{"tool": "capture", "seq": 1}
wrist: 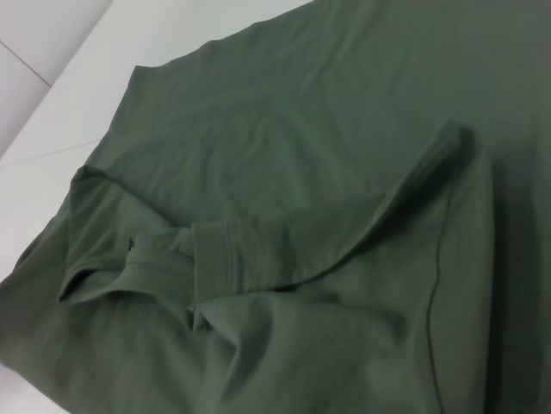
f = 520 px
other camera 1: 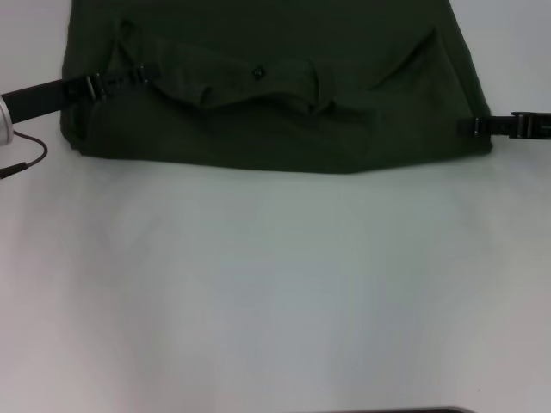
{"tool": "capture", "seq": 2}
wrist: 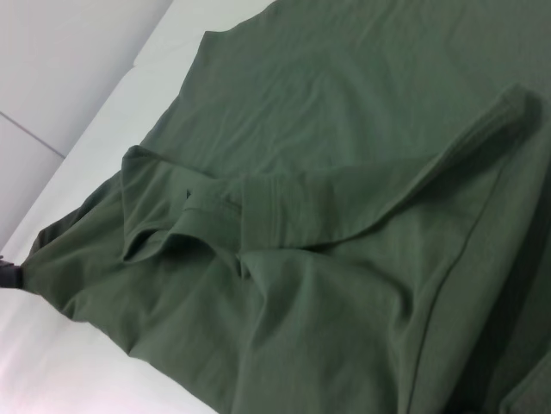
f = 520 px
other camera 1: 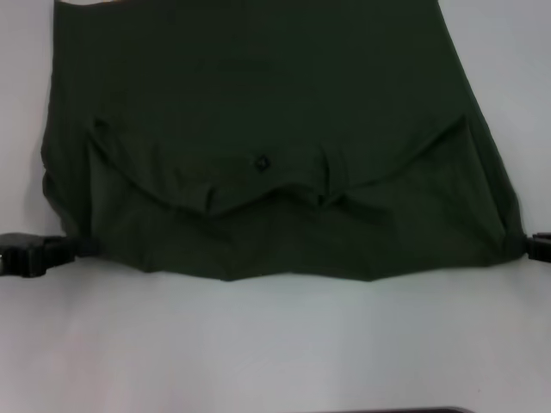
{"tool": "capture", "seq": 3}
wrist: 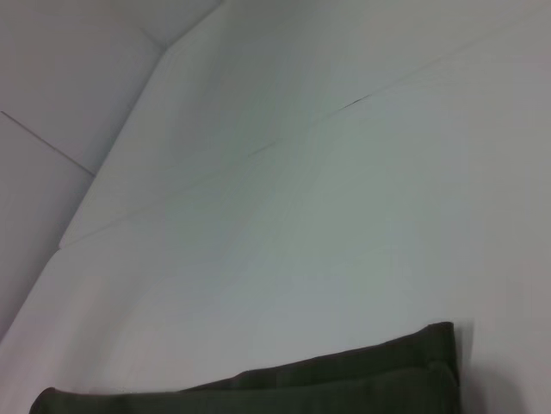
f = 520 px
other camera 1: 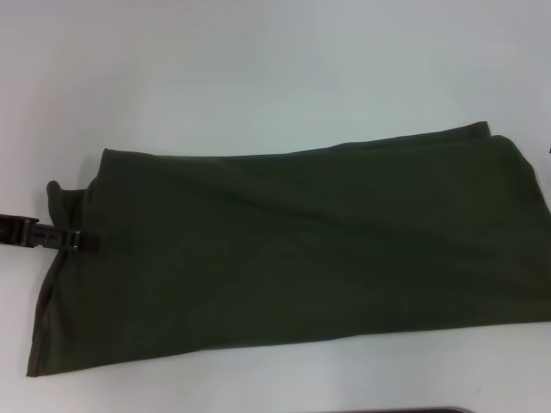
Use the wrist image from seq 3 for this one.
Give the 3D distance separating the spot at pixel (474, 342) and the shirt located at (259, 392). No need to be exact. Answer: Around 14 cm.
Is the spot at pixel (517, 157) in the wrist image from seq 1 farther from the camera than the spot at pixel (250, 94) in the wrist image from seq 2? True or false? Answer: False.
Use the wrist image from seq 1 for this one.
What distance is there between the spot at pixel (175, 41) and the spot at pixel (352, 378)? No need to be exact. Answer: Around 59 cm.
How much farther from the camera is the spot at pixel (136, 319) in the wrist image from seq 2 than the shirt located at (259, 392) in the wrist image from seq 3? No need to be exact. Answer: 8 cm.
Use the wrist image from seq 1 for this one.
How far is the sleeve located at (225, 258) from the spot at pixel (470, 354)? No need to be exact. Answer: Around 19 cm.
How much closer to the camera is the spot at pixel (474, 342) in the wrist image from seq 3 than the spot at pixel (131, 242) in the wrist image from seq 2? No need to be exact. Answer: 21 cm.
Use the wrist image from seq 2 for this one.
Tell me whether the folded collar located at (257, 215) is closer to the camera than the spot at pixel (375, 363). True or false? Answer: False.
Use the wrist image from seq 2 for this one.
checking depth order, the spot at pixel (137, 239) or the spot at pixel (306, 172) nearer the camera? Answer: The spot at pixel (306, 172).
